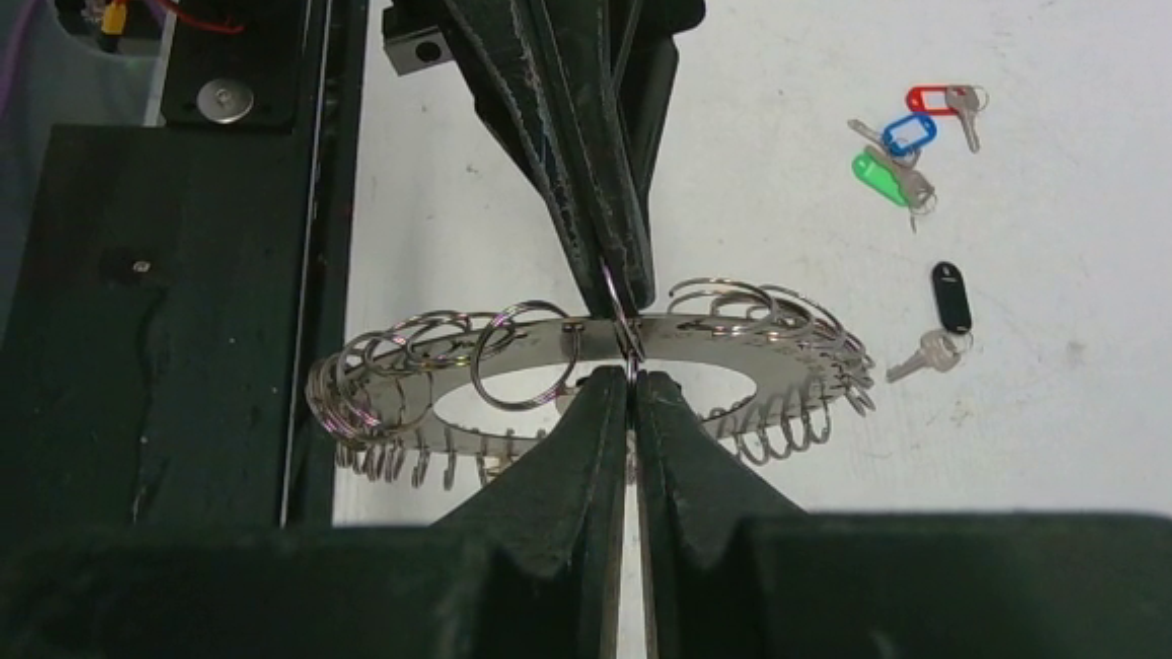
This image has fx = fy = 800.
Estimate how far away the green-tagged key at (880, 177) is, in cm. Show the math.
Real size ≈ 3.8 cm
Edges: (854, 159), (903, 192)
Apparent size = √((903 - 854)² + (192 - 159)²) = 59 px
Depth = focal length × real size / apparent size = 800 × 3.8 / 59 = 51.5 cm
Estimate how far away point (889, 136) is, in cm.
53.5
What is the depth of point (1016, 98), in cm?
57.8
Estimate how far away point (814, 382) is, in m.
0.195
